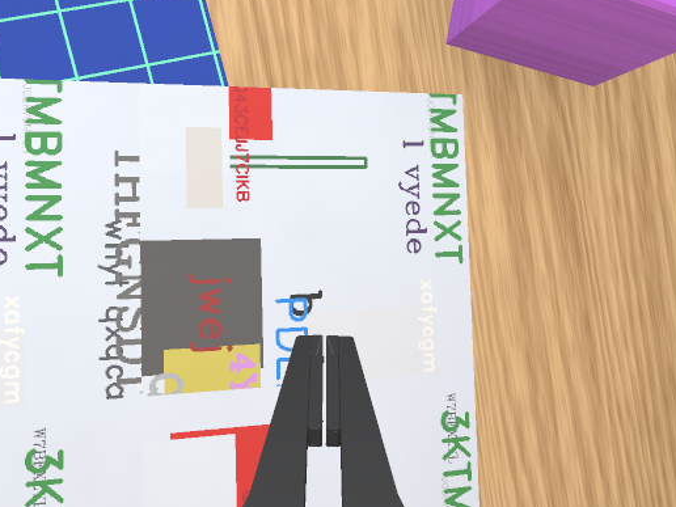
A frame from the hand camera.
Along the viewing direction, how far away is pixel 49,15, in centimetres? 16.8
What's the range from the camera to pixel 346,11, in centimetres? 19.1
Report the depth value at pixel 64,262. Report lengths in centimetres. 16.9
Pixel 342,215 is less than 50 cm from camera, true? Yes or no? Yes.
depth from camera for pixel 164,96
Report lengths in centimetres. 17.6
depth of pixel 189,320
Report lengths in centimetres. 17.7
